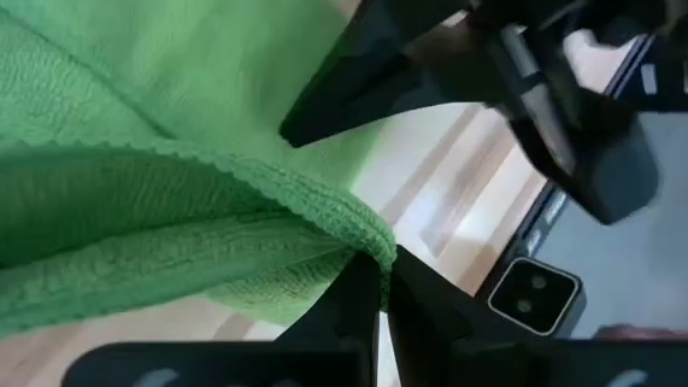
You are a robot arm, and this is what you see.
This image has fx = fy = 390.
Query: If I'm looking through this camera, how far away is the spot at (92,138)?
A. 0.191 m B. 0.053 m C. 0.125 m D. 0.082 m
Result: C
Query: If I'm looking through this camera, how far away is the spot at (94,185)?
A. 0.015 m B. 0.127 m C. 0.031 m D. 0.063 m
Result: B
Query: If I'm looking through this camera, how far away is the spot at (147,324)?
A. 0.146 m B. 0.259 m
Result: A
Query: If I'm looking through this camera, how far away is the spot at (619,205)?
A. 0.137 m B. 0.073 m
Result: A
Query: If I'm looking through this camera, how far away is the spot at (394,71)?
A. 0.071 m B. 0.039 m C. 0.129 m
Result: C
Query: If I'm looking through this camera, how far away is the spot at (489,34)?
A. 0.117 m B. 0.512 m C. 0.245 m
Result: A
